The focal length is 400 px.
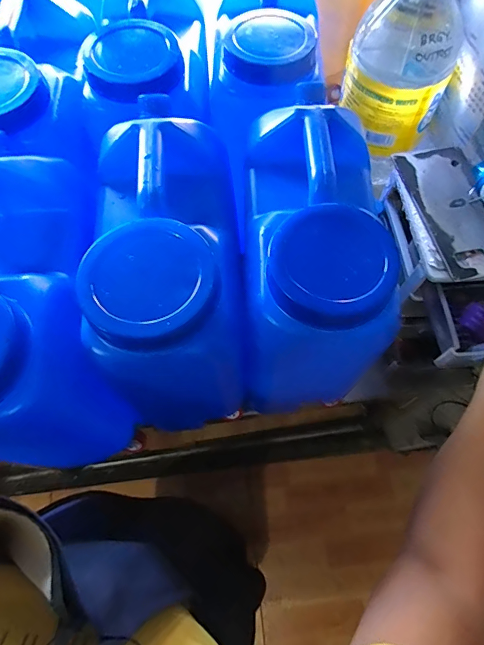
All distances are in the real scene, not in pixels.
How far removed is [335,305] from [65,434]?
352mm

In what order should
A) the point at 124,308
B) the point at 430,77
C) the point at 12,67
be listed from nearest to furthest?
the point at 124,308
the point at 12,67
the point at 430,77

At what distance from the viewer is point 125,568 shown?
0.296 metres

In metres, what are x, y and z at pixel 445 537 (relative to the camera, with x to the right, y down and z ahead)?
(0.171, 0.181, 0.339)

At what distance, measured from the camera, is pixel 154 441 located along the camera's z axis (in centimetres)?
140.0

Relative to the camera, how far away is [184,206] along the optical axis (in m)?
0.447

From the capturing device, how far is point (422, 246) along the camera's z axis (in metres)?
0.581

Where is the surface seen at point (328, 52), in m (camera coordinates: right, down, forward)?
(0.206, -0.644, 0.932)

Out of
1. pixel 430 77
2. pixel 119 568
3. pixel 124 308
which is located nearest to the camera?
pixel 119 568

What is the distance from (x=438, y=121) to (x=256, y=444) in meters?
1.065

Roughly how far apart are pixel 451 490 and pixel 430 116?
2.440 feet

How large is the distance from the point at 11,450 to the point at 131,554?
0.685ft

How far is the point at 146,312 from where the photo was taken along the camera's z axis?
34.2 centimetres

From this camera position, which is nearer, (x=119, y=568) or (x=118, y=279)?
(x=119, y=568)

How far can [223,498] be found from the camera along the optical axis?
52.85 inches

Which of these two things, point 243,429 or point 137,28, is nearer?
point 137,28

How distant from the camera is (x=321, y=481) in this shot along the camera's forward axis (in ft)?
4.268

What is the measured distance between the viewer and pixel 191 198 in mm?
464

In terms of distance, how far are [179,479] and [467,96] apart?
4.299ft

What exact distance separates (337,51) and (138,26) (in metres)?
0.616

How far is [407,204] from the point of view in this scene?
0.616m

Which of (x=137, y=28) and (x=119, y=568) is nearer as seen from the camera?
(x=119, y=568)

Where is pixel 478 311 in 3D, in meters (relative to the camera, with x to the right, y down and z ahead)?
(0.322, -0.015, 0.536)
